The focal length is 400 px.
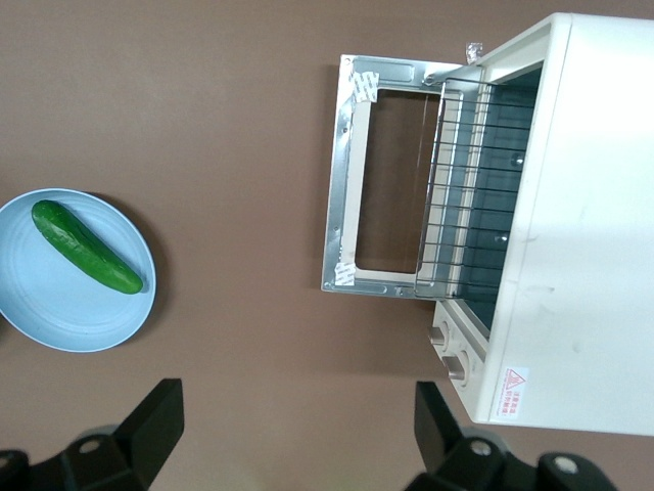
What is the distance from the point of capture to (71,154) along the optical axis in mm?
499

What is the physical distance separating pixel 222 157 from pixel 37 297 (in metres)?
0.322

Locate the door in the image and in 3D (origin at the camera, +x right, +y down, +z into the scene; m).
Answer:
(353, 183), at (0.026, -0.076, 0.479)

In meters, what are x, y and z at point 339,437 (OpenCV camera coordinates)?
(0.013, 0.297, 0.610)

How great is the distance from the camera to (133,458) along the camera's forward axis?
10.3 centimetres

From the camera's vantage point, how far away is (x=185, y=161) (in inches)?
19.89

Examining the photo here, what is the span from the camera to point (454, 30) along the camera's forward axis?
0.481 m

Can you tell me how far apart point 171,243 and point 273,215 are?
144 millimetres

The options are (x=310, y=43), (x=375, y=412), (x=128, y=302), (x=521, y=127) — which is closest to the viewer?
(x=521, y=127)

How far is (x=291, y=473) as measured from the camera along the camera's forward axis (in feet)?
2.044

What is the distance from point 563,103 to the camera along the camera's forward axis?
0.301 metres

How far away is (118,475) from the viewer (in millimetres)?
78

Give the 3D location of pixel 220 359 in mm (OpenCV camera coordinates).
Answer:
(-163, 166, 574)

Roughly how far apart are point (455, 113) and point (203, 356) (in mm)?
471

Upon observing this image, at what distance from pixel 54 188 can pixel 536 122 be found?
1.750ft

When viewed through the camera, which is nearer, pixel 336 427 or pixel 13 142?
pixel 13 142

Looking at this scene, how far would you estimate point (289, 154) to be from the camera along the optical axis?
0.509 m

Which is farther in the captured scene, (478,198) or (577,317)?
(478,198)

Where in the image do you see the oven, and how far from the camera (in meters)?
(573, 215), 0.321 meters
